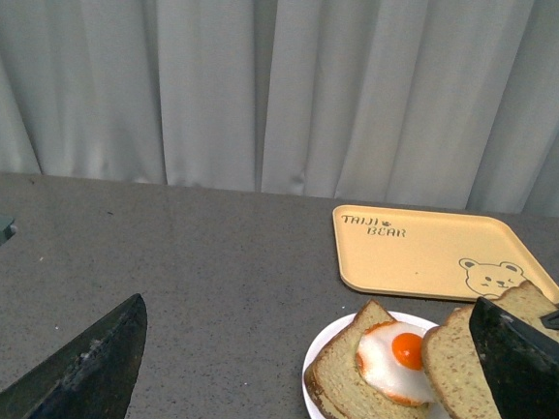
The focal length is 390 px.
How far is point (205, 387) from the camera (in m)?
0.387
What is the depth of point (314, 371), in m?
0.356
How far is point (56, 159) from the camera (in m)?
0.758
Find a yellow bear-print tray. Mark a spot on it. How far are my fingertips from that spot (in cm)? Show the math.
Where the fingertips would meet: pixel (303, 319), depth ≈ 10.2 cm
Yellow bear-print tray: pixel (393, 252), depth ≈ 61.6 cm
Ahead = object depth − fingertip depth = 61.6 − 10.2 = 51.4 cm
Right of the fingertips ≈ 18.8 cm
Down from the fingertips ≈ 0.1 cm
Distance = √(ahead² + right² + down²) = √(51.4² + 18.8² + 0.1²) = 54.7 cm
